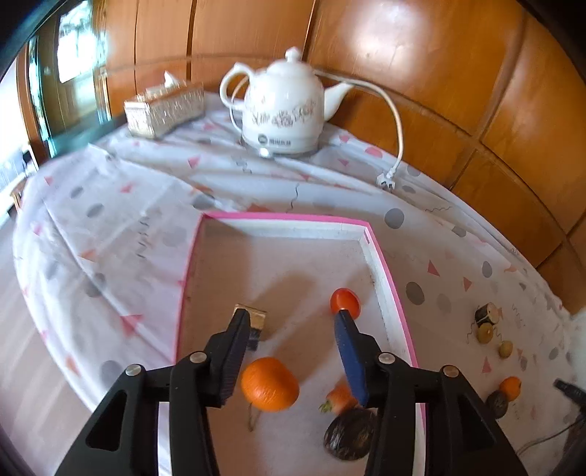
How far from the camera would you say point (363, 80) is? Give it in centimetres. 33.0cm or so.
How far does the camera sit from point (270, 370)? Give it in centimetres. Its depth is about 13.5cm.
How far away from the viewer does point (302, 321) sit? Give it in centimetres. That's 19.7cm.
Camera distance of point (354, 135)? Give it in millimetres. Roughly 425mm.
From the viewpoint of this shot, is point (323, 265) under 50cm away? Yep.
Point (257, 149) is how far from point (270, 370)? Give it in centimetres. Close to 35.3cm.
